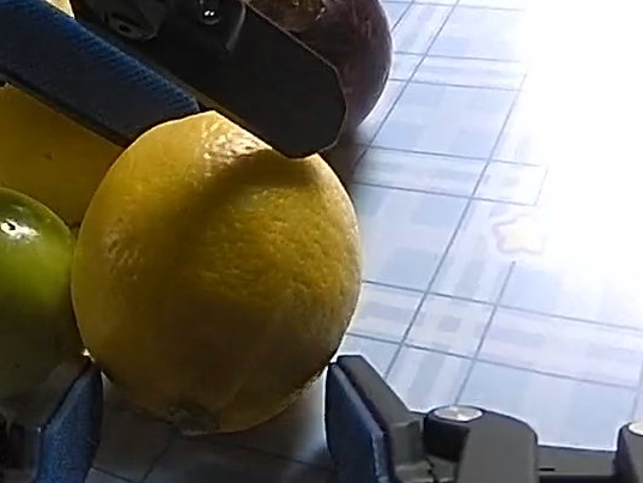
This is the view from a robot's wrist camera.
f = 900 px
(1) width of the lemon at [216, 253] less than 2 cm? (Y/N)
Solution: N
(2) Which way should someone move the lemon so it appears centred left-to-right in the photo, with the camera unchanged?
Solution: right
